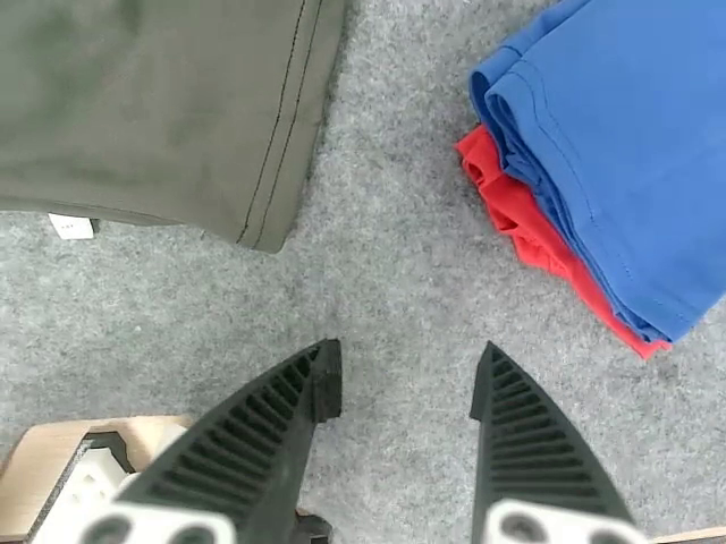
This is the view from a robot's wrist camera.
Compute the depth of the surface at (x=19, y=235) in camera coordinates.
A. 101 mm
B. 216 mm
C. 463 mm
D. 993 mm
B

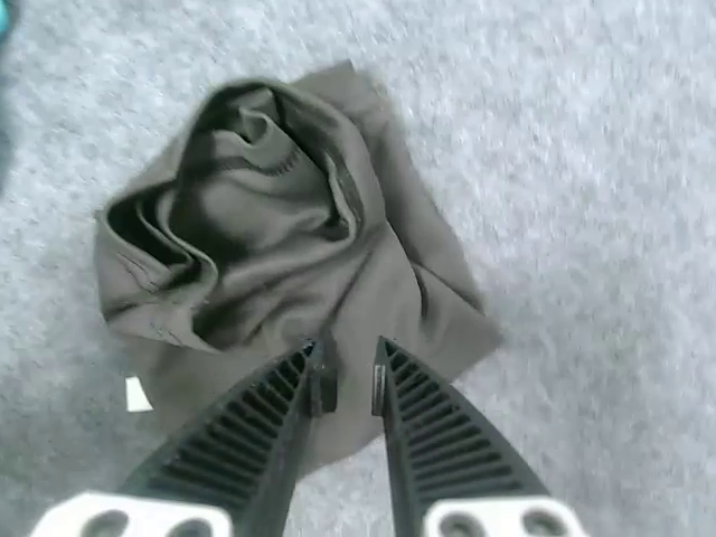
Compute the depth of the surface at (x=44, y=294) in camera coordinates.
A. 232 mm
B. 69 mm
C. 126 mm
A

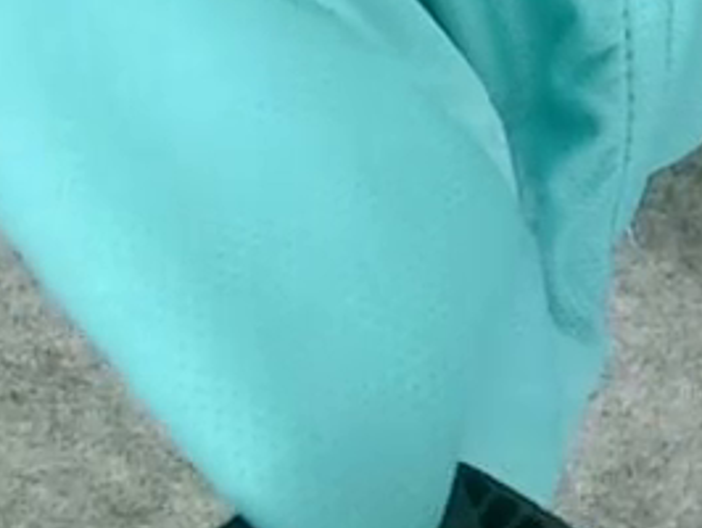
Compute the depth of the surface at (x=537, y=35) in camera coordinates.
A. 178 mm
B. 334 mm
A

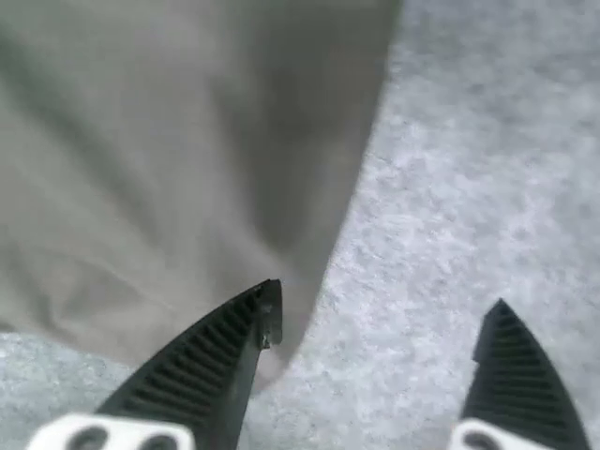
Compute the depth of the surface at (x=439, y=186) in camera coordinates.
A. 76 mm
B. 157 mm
B

